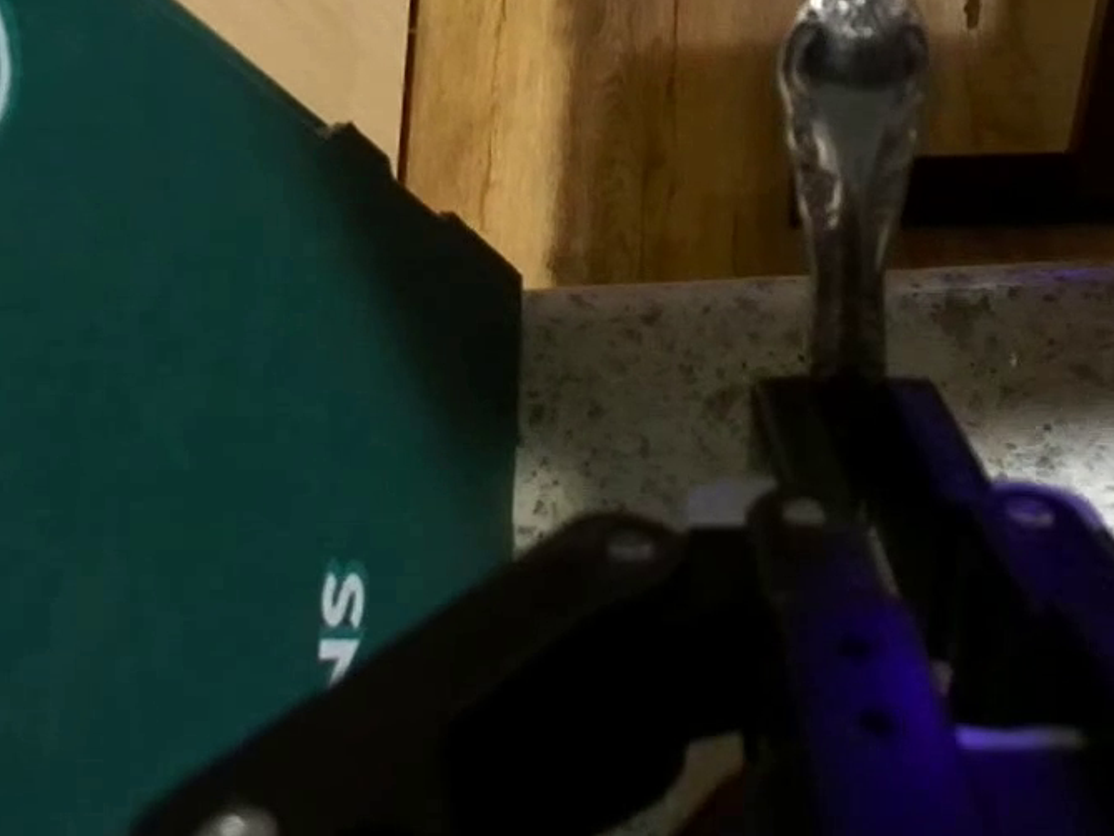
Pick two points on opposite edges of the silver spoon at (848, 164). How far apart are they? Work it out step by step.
True span ≈ 1.7 cm
Opposite edges: (788, 159), (910, 170)
Span in pixels = √((910 - 788)² + (170 - 159)²) = 122 px
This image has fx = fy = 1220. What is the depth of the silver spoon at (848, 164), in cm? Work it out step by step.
Depth = focal length · true span / span in pixels = 1220 · 1.7 / 122 = 17.0 cm
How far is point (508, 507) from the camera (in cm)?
39.4
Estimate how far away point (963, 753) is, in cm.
8.7
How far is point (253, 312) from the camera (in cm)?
24.7
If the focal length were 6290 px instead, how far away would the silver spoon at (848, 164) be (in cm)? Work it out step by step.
Depth = focal length · true span / span in pixels = 6290 · 1.7 / 122 = 87.6 cm
